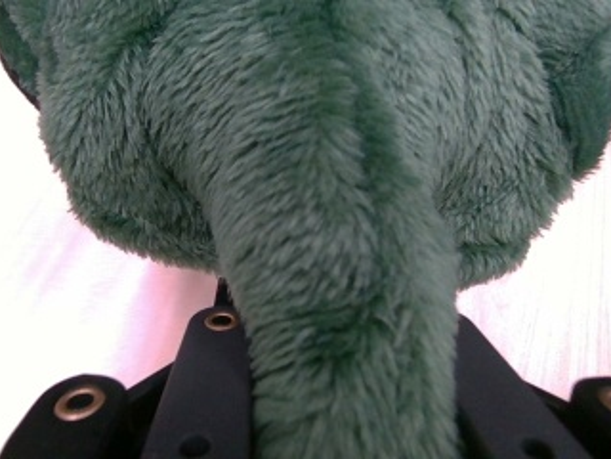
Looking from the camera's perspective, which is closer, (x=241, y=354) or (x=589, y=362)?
(x=241, y=354)

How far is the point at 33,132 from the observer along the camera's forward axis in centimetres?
22.6

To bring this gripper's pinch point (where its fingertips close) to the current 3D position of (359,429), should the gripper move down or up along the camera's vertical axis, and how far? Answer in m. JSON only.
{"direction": "down", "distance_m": 0.019}

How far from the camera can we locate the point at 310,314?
0.061m

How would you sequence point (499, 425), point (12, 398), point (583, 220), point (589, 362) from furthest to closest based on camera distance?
point (583, 220) > point (589, 362) > point (12, 398) > point (499, 425)

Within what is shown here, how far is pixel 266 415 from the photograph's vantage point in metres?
0.060

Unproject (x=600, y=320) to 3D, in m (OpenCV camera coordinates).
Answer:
(0.156, 0.048, 0.234)

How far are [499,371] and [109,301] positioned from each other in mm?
181

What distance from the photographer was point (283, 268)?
61 millimetres

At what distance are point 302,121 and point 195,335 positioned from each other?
0.142 ft

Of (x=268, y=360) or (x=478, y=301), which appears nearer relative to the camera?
(x=268, y=360)

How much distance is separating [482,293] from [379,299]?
19.0 centimetres

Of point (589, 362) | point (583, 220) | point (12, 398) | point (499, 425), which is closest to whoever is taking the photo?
point (499, 425)

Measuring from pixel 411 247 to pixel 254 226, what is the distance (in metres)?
0.023

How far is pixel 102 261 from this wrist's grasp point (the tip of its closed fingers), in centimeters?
13.7

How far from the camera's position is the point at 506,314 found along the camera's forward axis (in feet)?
0.743

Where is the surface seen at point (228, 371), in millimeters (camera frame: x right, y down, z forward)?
(-13, 23, 67)

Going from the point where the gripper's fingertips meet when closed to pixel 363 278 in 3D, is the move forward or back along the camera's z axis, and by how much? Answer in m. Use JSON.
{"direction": "back", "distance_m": 0.054}

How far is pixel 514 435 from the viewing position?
0.189ft

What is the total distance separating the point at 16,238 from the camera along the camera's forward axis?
0.202 meters

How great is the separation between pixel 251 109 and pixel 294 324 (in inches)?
1.28

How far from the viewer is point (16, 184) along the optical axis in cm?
21.3

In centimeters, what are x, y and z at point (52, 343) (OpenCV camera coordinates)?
(-11.9, 5.4, 18.5)

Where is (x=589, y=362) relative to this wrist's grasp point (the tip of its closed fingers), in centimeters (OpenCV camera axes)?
(14.4, 6.0, 10.9)

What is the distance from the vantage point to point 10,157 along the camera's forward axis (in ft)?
0.716

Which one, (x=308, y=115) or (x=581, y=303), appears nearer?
(x=308, y=115)

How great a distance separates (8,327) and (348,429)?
0.196 metres
